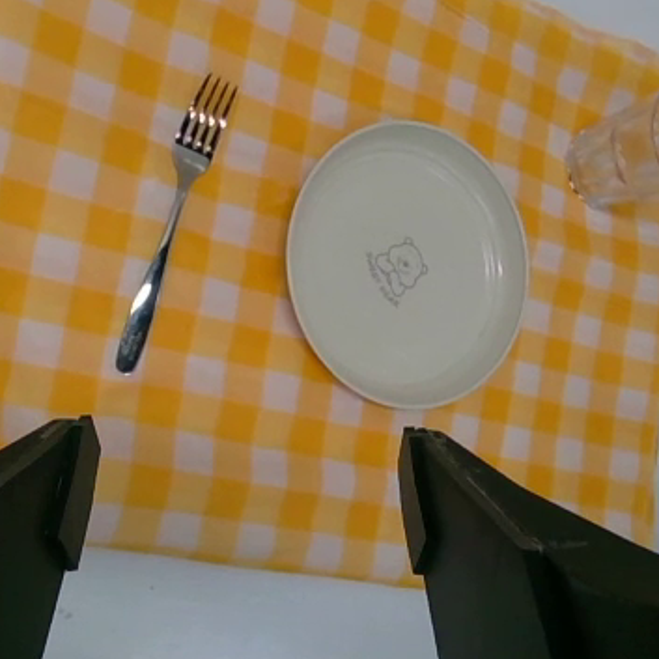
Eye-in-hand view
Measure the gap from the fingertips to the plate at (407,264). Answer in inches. Approximately 15.7 inches
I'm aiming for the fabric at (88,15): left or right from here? Left
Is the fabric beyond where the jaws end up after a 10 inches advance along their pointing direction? Yep
